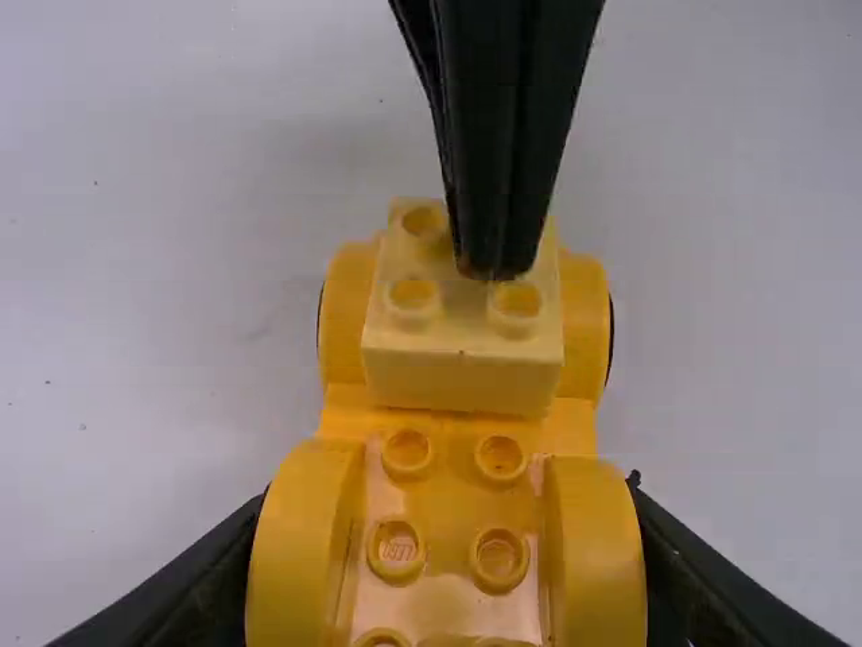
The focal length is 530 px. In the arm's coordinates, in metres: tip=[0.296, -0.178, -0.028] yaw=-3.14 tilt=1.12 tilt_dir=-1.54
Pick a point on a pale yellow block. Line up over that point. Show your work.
Pale yellow block: pixel (461, 376)
Where the gripper would land: (445, 519)
Error right in the picture ≈ 0.004 m
Error up in the picture ≈ 0.017 m
Picture right, in the arm's axes = (cos(yaw), sin(yaw)) = (cos(-3.14), sin(-3.14)) = (-1.000, -0.002)
Picture up, in the arm's axes = (-sin(yaw), cos(yaw)) = (0.002, -1.000)
Move = error right · picture right + error up · picture up = 0.004 · (-1.000, -0.002) + 0.017 · (0.002, -1.000) = (-0.004, -0.017) m
Target = tip + move = (0.296, -0.178) + (-0.004, -0.017) = (0.292, -0.195) m
Distance to move = √((-0.004)² + (-0.017)²) = 0.017 m
Lined up before the move (within 0.02 m)? 0.017 < 0.02, so yes
